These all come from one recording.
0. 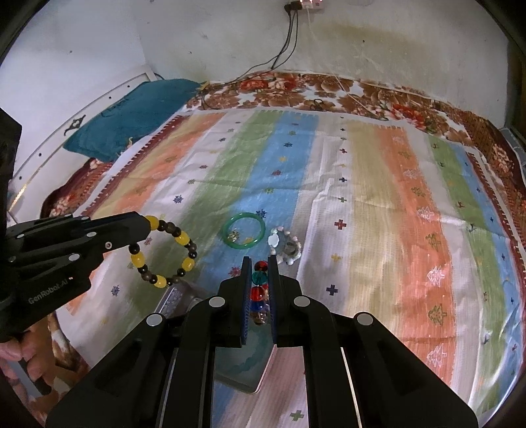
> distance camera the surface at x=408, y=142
roughly 47 centimeters
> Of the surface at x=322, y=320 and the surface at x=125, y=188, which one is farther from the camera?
the surface at x=125, y=188
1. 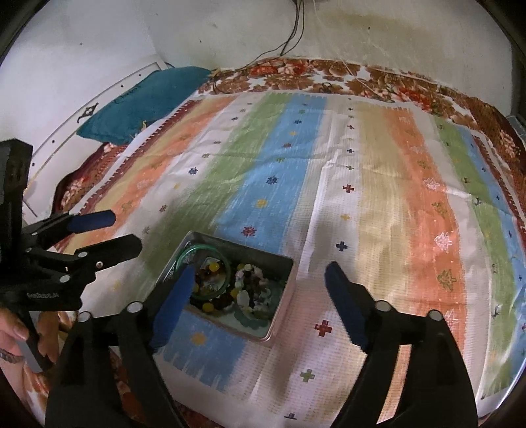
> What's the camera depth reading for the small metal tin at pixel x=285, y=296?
roughly 19 centimeters
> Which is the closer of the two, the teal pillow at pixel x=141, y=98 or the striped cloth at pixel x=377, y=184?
the striped cloth
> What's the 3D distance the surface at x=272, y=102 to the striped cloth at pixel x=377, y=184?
roughly 46 centimeters
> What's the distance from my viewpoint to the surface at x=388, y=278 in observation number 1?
roughly 22 centimeters
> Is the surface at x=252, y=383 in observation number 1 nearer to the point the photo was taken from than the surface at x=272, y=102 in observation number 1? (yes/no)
yes
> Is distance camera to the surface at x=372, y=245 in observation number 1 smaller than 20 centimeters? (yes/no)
no
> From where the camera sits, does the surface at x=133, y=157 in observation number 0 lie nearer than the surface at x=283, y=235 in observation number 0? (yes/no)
no
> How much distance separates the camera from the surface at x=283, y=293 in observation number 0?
roughly 9 centimeters
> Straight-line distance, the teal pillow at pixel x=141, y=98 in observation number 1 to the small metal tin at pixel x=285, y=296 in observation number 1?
roughly 92 centimeters
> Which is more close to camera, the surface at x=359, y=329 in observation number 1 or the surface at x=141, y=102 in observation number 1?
the surface at x=359, y=329 in observation number 1
